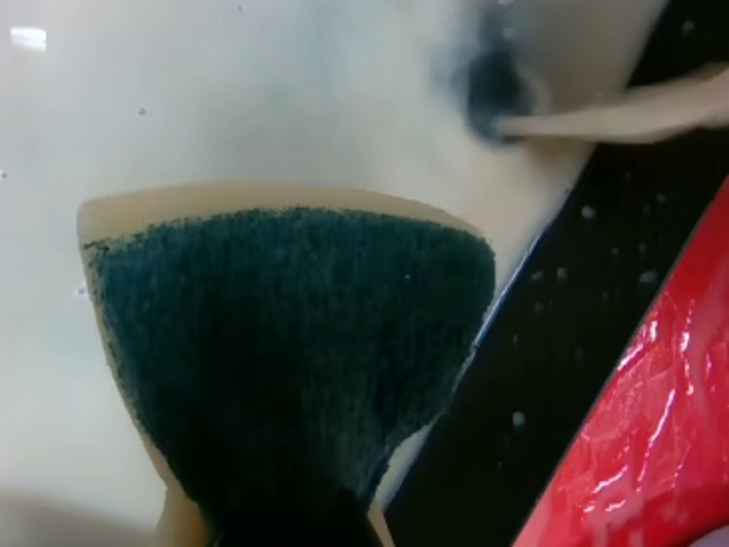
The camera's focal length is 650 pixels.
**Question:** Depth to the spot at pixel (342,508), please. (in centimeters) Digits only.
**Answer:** 8.3

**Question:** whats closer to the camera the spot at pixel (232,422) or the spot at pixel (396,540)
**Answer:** spot at pixel (232,422)

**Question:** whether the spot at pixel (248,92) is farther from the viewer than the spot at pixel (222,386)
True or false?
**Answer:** true

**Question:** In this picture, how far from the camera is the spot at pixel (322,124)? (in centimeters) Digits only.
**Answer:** 15.3

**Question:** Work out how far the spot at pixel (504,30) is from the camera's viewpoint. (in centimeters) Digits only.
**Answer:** 16.8

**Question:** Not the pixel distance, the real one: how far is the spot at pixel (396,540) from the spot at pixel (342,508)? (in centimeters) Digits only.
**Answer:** 10.5

